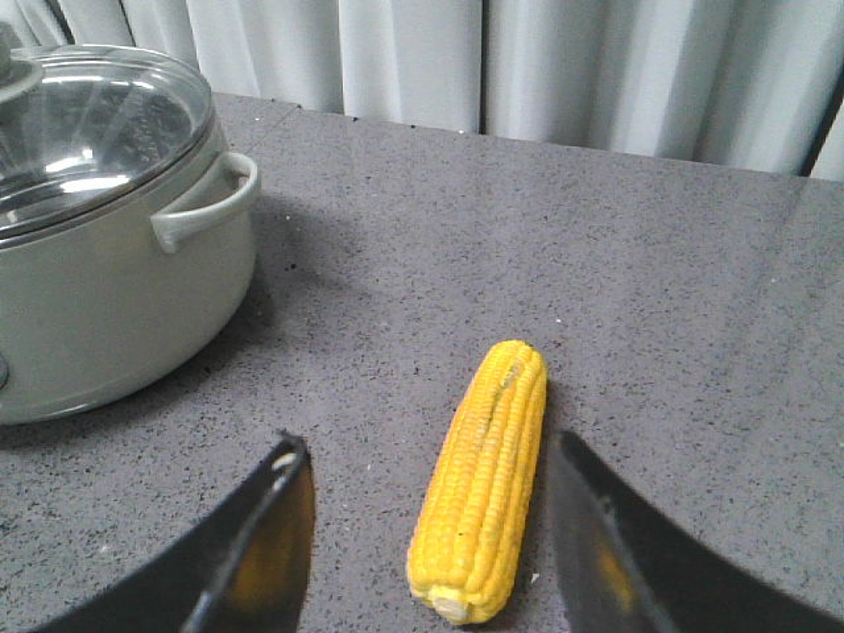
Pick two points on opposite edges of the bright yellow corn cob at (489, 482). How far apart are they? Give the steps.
Actual size ≈ 4.7 cm
Edge pixels: (435, 472), (531, 490)
Size in the image = √((531 − 435)² + (490 − 472)²) = 98 px
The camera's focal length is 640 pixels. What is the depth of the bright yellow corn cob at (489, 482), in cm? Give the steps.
Depth = focal length × actual size / size in the image = 640 × 4.7 / 98 = 30.7 cm
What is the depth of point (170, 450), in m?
0.372
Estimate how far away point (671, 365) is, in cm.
41.3
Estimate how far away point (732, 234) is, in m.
0.515
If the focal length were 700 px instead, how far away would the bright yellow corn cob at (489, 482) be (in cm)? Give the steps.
Depth = focal length × actual size / size in the image = 700 × 4.7 / 98 = 33.6 cm
